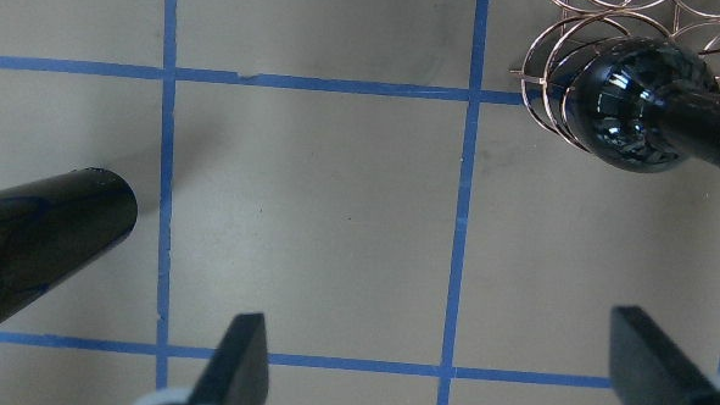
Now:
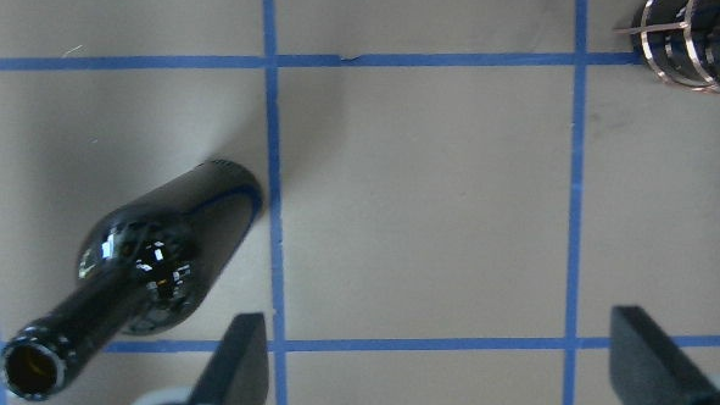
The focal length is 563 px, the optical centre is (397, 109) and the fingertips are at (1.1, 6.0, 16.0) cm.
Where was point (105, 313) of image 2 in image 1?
out of view
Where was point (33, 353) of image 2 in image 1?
out of view
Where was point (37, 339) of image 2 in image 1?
out of view
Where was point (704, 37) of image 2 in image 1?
[559, 94]
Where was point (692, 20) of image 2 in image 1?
[550, 76]
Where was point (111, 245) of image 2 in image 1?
out of view
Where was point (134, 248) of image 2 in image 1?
out of view
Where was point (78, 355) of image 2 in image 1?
out of view
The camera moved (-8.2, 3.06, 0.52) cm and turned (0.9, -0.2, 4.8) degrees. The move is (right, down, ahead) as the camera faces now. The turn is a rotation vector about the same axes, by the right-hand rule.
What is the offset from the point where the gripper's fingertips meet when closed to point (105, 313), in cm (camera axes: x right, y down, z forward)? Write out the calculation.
In image 1: out of view, so can't triangulate
Depth by eye ≈ 24.4 cm
Right of the camera = (x − centre x) × depth ÷ focal length = (105 − 397) × 24.4 ÷ 563 = -12.7 cm
Down from the camera = (y − centre y) × depth ÷ focal length = (313 − 109) × 24.4 ÷ 563 = 8.8 cm
From the fingertips = (right, down, depth) − fingertips = (-12.7, 8.8, 24.4) − (1.1, 6.0, 16.0) = (-13.8, 2.8, 8.4) cm
Between the fingers? no
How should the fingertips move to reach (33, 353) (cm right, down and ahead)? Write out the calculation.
In image 1: out of view, so can't triangulate
Depth by eye ≈ 21.5 cm
Right of the camera = (x − centre x) × depth ÷ focal length = (33 − 397) × 21.5 ÷ 563 = -13.9 cm
Down from the camera = (y − centre y) × depth ÷ focal length = (353 − 109) × 21.5 ÷ 563 = 9.3 cm
From the fingertips = (right, down, depth) − fingertips = (-13.9, 9.3, 21.5) − (1.1, 6.0, 16.0) = (-15.0, 3.3, 5.5) cm
Between the fingers? no
